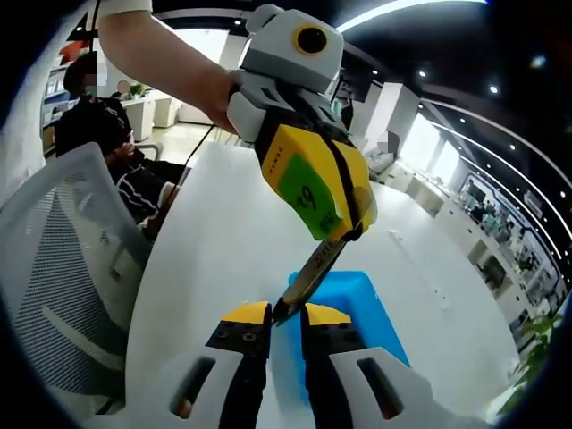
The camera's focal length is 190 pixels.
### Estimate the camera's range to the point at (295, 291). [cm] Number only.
8.9

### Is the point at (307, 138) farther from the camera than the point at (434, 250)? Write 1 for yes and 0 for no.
0

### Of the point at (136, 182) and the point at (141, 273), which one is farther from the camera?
point at (136, 182)

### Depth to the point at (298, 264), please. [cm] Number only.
29.9

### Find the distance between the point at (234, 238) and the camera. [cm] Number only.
30.3

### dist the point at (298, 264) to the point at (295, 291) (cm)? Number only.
21.3

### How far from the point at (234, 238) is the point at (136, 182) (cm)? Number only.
64.2

